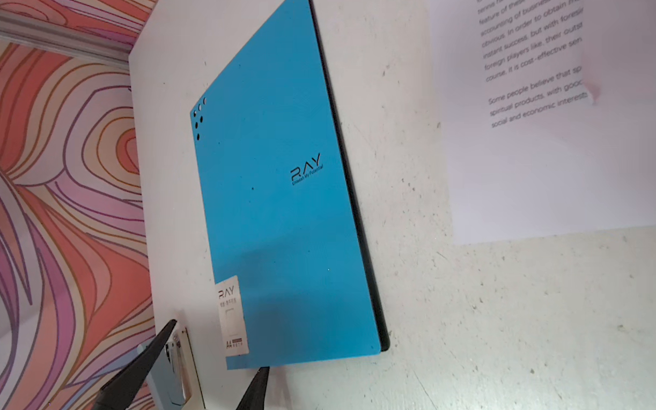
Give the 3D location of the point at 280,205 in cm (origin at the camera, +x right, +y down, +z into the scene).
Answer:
(-4.6, 0.2, 36.9)

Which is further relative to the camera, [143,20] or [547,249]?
[143,20]

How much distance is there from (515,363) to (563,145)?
4.64 inches

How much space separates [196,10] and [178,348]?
0.466 m

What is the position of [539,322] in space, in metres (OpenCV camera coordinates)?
(0.118, 0.062, 0.186)

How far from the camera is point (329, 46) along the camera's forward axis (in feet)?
1.054

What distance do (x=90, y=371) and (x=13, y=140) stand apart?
0.412 meters

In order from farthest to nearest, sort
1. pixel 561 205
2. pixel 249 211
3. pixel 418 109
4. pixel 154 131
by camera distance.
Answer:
pixel 154 131 > pixel 249 211 > pixel 418 109 > pixel 561 205

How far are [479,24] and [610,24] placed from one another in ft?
0.229

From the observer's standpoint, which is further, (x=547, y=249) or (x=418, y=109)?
(x=418, y=109)

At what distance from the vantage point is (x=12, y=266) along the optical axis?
663 mm

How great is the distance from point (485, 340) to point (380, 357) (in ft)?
0.307

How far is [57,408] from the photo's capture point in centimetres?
65.3

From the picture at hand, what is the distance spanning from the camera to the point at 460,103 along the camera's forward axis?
226 millimetres

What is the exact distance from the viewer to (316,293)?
327mm

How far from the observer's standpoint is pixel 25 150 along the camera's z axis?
707mm

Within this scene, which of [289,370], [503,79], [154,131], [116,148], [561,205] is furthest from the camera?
[116,148]

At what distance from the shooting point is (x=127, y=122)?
82.2cm

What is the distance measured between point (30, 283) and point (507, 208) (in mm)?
791

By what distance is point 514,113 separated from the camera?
0.654ft

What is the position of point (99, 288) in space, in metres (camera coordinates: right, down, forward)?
(-0.436, 0.155, 0.728)

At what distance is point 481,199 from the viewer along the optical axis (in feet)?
0.701

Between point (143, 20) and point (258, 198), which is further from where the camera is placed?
point (143, 20)
